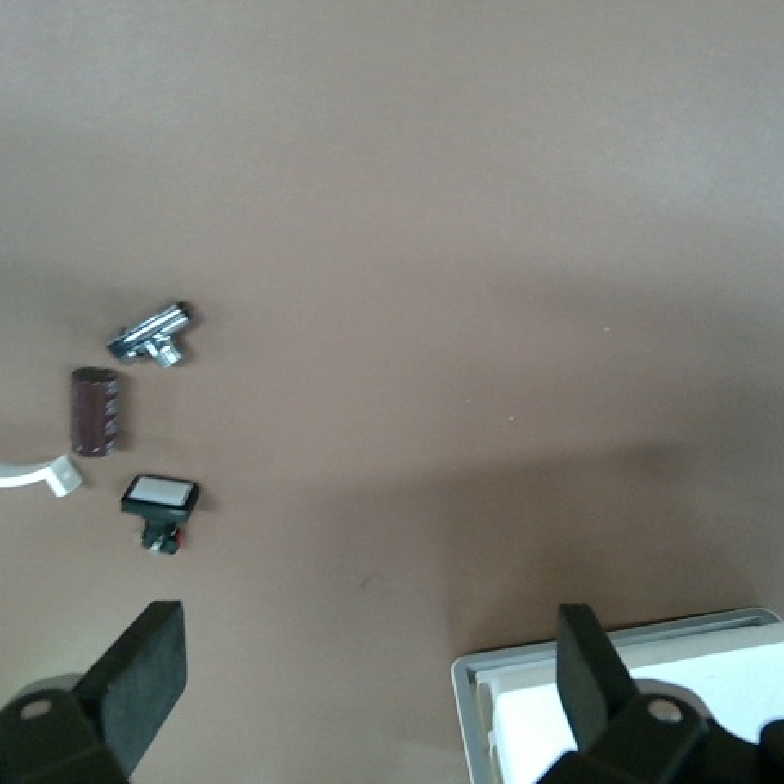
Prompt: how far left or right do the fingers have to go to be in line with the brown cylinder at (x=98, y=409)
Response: Left: 0.211 metres.

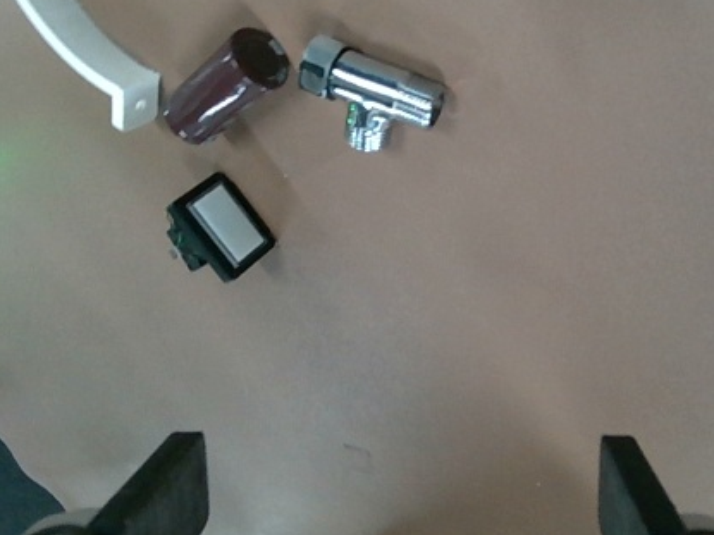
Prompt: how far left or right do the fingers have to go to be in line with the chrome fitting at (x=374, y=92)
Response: Left: 0.018 metres.

